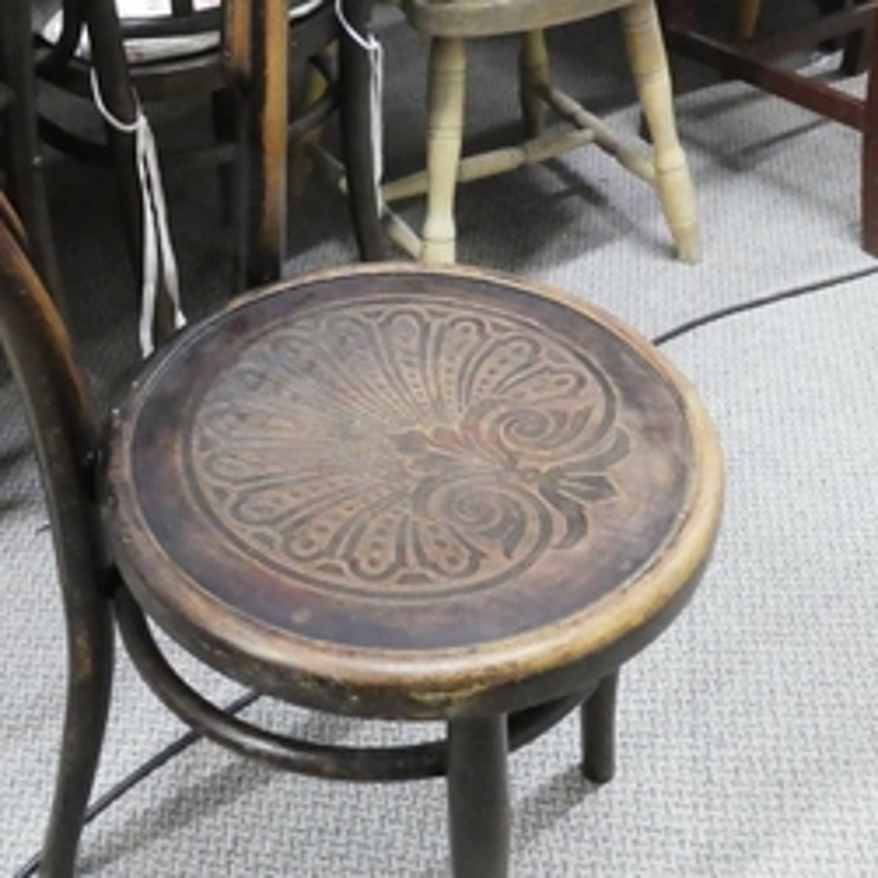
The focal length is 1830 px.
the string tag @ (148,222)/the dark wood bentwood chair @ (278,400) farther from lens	The string tag.
